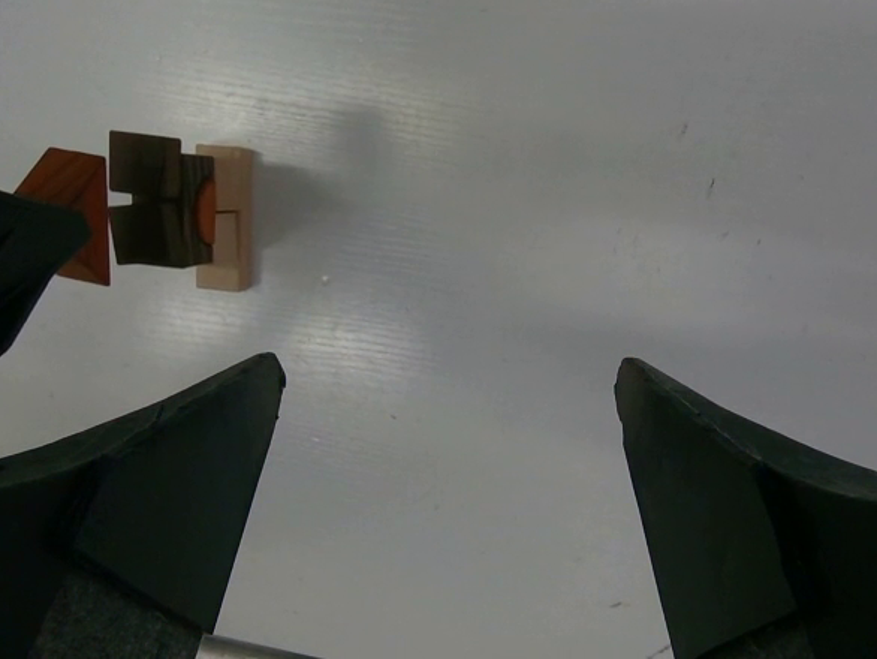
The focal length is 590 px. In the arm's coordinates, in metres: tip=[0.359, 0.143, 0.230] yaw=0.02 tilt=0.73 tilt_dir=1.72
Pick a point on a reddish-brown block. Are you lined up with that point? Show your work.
Reddish-brown block: at (68, 178)
Spot straight below the gripper: (504, 273)
Gap right in the picture ≈ -0.174 m
Gap up in the picture ≈ 0.053 m
Picture right, in the arm's axes = (cos(yaw), sin(yaw)) = (cos(0.02), sin(0.02)) = (1.000, 0.020)
Picture up, in the arm's axes = (-sin(yaw), cos(yaw)) = (-0.020, 1.000)
Move = gap right × picture right + gap up × picture up = -0.174 × (1.000, 0.020) + 0.053 × (-0.020, 1.000) = (-0.175, 0.050) m
Goal = tip + move = (0.359, 0.143) + (-0.175, 0.050) = (0.184, 0.193) m
Length of the move = √((-0.175)² + 0.050²) = 0.182 m
Lined up (within 0.02 m)? 0.182 ≥ 0.02, so no
